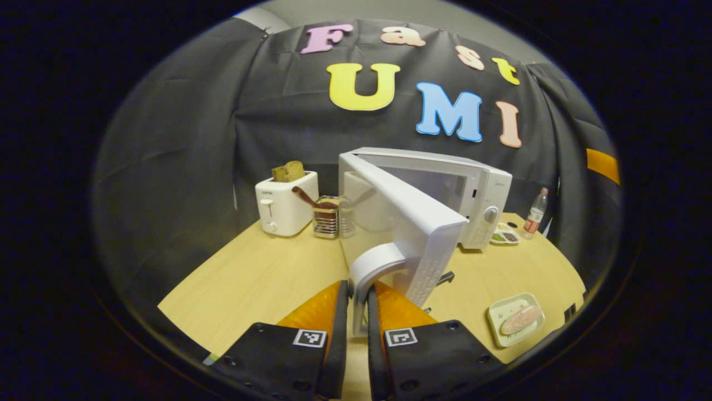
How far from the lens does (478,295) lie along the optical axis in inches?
10.63

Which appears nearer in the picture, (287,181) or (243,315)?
(243,315)

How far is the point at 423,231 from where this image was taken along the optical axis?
97 millimetres

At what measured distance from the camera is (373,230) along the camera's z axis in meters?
0.18

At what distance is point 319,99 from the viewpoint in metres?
0.68

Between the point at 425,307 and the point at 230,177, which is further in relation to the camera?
the point at 230,177

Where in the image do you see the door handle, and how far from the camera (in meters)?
(374,266), 0.117 meters

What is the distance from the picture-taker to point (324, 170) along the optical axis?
2.688ft

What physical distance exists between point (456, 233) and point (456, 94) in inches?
37.05

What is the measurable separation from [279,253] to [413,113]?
83.4cm

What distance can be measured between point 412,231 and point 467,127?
0.90 metres

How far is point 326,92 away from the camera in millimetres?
661

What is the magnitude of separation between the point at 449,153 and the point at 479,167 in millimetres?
489

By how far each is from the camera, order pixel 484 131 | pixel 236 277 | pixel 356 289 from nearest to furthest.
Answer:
pixel 356 289 < pixel 236 277 < pixel 484 131

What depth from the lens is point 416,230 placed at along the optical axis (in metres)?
0.10

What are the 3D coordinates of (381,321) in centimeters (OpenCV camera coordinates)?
(1.4, 7.6, 8.0)

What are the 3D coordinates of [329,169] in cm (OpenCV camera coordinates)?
(-13.2, -18.2, 81.7)

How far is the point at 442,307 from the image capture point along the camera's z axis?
0.846 feet
